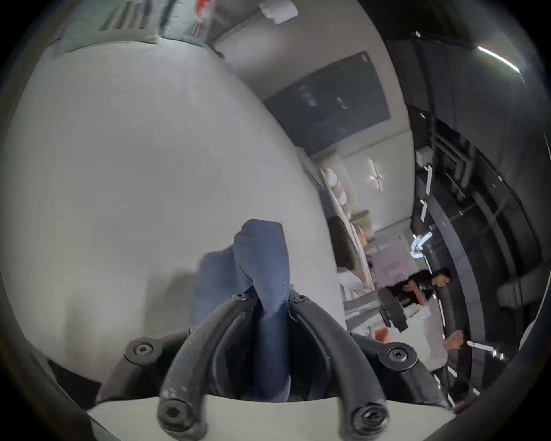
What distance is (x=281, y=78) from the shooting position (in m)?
1.92

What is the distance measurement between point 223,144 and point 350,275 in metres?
2.39

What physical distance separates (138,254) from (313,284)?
59.9 centimetres

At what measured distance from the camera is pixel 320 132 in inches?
106.11

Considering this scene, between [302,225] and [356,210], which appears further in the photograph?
[356,210]

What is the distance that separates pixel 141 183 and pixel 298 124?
298.8 cm

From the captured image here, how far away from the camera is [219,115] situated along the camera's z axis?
47.4 cm

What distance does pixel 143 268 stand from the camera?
16.0 cm

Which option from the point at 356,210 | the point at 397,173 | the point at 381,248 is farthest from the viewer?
the point at 381,248

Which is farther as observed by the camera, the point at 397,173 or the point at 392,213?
the point at 392,213

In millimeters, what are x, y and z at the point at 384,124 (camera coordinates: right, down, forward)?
(2148, -1906, 2404)

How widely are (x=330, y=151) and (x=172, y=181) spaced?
3.25 m

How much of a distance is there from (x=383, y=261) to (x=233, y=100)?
7653 mm

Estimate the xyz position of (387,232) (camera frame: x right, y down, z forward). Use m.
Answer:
(4.280, 0.460, 5.312)

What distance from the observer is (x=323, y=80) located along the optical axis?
75.89 inches

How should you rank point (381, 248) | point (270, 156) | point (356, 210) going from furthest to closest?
point (381, 248) → point (356, 210) → point (270, 156)

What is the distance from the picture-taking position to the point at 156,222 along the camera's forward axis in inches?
7.91

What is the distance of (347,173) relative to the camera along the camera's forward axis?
327.9cm

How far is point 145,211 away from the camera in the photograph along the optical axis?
191 mm

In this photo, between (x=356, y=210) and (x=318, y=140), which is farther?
(x=356, y=210)

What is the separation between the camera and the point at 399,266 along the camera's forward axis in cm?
523.1

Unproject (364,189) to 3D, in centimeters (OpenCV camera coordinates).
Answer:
(227.4, -79.7, 374.7)

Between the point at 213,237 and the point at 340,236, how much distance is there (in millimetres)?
1933
